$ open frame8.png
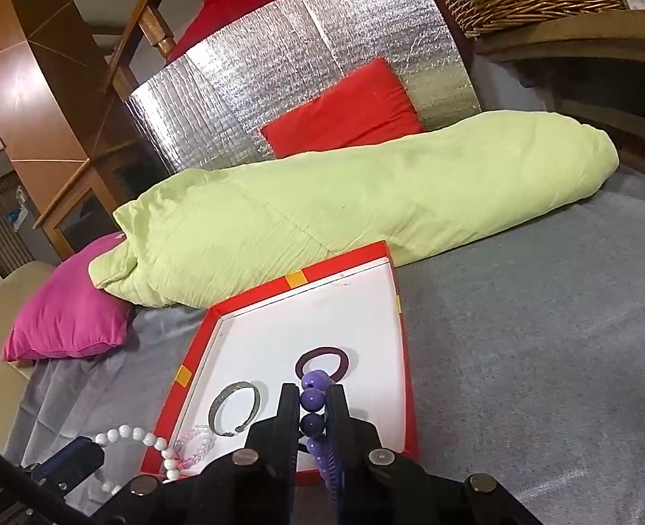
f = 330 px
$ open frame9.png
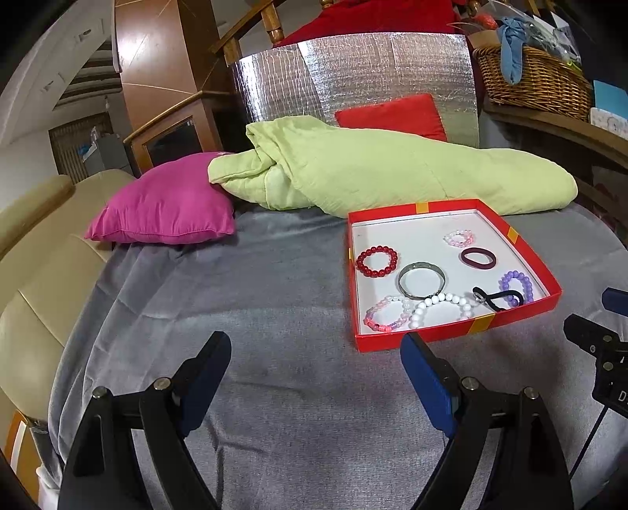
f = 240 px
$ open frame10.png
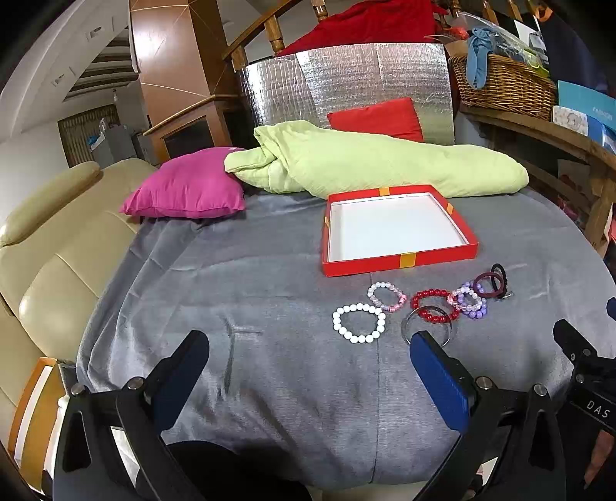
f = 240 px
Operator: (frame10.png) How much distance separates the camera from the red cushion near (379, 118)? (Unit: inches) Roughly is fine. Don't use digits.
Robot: thirty-five inches
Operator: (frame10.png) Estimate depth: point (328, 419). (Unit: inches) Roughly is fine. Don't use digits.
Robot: eight inches
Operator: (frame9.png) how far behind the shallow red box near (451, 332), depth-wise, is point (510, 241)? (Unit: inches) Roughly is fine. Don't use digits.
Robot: three inches
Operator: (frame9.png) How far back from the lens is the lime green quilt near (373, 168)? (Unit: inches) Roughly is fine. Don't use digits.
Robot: fifteen inches
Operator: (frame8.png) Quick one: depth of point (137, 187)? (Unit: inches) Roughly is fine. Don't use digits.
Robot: thirty-eight inches
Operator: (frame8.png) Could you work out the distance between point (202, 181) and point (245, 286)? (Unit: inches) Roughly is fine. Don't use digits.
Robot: eleven inches
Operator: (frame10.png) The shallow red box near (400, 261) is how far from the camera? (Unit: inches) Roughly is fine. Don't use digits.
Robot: fourteen inches
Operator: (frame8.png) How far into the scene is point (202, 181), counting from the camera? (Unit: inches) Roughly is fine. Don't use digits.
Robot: twenty-four inches
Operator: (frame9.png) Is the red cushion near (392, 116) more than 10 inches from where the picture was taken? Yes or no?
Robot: yes
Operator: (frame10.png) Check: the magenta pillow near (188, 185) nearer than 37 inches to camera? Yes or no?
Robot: yes
